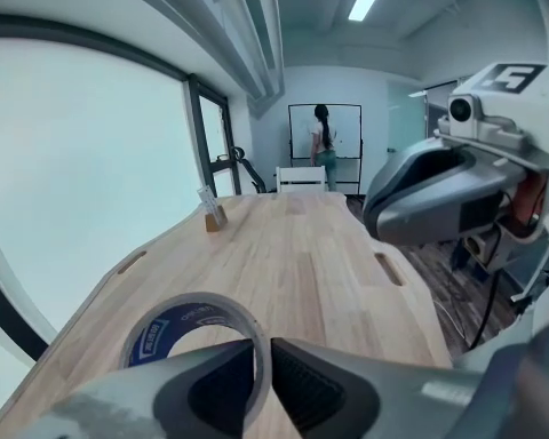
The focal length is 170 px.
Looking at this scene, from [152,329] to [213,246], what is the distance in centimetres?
37.9

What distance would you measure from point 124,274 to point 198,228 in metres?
0.297

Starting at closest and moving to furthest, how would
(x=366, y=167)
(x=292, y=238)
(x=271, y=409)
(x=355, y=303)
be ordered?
1. (x=271, y=409)
2. (x=355, y=303)
3. (x=292, y=238)
4. (x=366, y=167)

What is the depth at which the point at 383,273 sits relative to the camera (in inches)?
12.49

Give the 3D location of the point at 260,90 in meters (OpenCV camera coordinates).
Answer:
(-0.165, -1.901, 2.311)

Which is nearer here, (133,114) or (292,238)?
(292,238)

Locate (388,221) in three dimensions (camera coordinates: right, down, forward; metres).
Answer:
(0.061, -0.001, 0.086)

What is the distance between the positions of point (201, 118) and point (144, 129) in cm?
65.7

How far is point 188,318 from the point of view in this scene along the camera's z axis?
98mm

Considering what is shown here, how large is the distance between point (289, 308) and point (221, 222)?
40.7 centimetres

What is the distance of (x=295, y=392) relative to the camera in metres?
0.064

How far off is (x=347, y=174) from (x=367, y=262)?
2850mm

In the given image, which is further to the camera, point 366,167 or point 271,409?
point 366,167

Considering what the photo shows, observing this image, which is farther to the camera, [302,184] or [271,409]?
[302,184]

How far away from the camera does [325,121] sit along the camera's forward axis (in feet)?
7.899

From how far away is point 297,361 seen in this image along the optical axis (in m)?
0.069

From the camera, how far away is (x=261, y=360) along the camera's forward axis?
81mm

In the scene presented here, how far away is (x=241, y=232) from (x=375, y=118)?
3240mm

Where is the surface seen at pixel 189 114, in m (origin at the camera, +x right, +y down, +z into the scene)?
(-0.691, -0.919, 1.292)

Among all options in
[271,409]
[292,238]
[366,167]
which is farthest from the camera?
[366,167]

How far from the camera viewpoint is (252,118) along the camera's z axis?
2.255m

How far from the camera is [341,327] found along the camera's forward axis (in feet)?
0.704

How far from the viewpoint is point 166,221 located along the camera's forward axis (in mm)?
1028
